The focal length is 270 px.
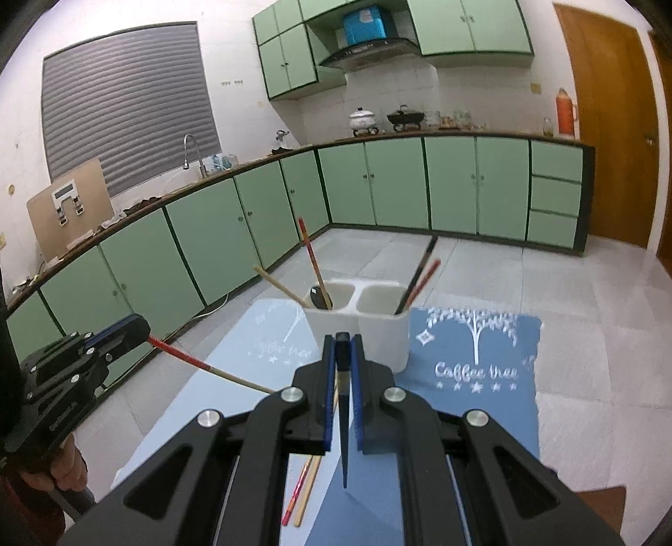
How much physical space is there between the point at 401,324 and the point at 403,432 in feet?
0.902

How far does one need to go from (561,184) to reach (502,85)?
37.45 inches

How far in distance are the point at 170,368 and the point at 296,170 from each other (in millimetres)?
1668

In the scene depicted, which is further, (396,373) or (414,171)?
(414,171)

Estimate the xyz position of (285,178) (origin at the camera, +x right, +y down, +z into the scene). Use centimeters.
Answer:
(-38.7, -71.8, 191.9)

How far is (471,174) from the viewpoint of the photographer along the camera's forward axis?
1.521m

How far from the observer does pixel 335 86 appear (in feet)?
7.177

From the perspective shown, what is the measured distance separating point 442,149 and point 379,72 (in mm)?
1096

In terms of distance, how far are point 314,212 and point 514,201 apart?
5.197ft

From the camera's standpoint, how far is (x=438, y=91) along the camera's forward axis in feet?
5.664

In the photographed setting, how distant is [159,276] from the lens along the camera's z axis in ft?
4.200

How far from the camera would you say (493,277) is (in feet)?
4.403

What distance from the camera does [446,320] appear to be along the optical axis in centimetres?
45.4

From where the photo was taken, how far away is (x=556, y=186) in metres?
1.181

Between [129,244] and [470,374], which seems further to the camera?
[129,244]

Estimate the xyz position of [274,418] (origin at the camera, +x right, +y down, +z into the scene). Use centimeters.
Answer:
(-1.7, 4.0, 6.4)

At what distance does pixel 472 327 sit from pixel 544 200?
1497 millimetres

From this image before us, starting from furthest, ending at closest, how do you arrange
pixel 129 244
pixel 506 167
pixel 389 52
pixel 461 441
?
pixel 389 52 → pixel 506 167 → pixel 129 244 → pixel 461 441

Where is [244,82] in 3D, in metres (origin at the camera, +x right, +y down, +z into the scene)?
(-0.873, -1.799, 1.936)

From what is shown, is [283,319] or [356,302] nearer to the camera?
[356,302]

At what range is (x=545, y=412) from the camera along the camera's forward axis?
2.029ft

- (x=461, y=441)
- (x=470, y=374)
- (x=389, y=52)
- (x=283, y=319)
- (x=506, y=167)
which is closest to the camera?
(x=461, y=441)

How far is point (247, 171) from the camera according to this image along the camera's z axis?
1.614 m
